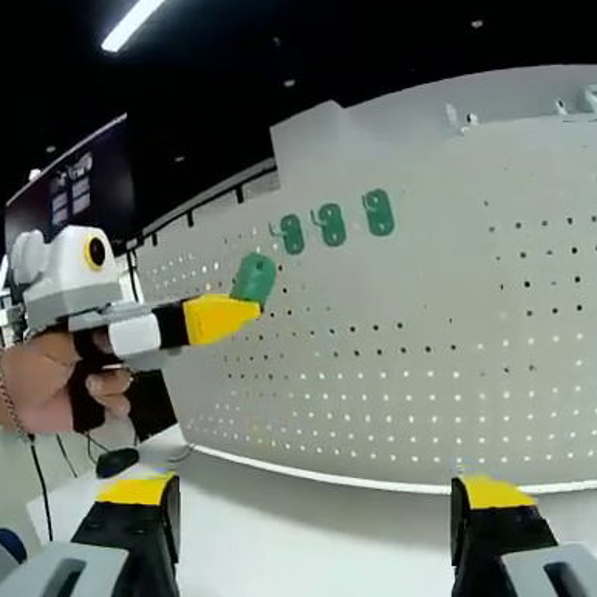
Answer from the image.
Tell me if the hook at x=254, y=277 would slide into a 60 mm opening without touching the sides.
Yes
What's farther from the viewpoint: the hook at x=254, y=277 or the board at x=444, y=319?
The board
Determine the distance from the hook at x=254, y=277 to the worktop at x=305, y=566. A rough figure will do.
282 mm
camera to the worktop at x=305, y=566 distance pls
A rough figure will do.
266 mm
